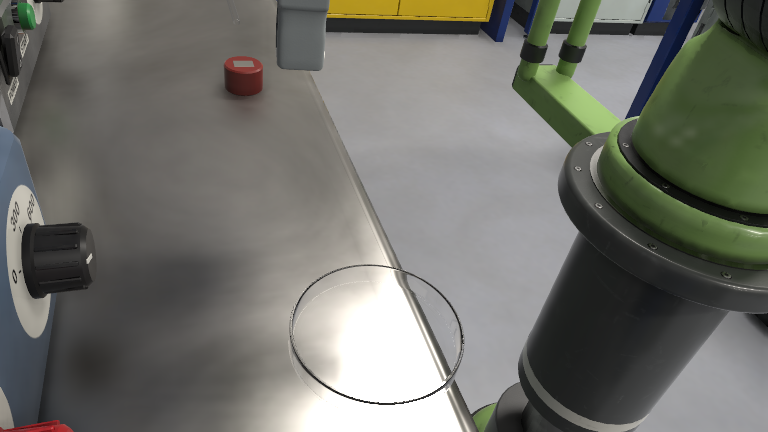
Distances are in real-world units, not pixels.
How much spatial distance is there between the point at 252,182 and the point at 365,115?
197.2cm

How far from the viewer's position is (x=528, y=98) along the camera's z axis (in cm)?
54.7

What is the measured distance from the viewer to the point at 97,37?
1.688 ft

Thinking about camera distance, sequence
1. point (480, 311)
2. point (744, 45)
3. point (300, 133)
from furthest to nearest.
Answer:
point (480, 311), point (300, 133), point (744, 45)

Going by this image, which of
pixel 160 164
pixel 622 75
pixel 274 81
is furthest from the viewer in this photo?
pixel 622 75

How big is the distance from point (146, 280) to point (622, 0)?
12.055ft

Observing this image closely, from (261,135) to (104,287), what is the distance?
0.572ft

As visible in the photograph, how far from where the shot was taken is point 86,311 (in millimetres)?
279

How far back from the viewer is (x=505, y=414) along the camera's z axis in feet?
1.803

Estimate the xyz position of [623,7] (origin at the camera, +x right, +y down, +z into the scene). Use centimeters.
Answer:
(144.9, -126.1, 338.9)

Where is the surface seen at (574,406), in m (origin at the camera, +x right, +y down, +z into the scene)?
(0.149, 0.149, 0.439)

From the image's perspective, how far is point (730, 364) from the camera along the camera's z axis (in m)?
1.530

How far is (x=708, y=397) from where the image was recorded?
143.1 cm

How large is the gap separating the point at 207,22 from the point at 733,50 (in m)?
0.473

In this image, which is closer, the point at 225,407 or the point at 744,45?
the point at 225,407

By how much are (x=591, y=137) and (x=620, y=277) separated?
0.355 ft

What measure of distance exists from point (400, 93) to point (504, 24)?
999mm

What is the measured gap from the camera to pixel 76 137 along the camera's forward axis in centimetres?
39.1

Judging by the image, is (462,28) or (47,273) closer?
(47,273)

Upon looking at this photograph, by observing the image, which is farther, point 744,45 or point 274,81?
point 274,81

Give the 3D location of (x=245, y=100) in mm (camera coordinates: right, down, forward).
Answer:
(-115, -96, 464)

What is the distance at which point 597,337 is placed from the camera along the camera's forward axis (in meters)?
0.396

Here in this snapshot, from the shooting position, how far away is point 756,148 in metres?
0.289
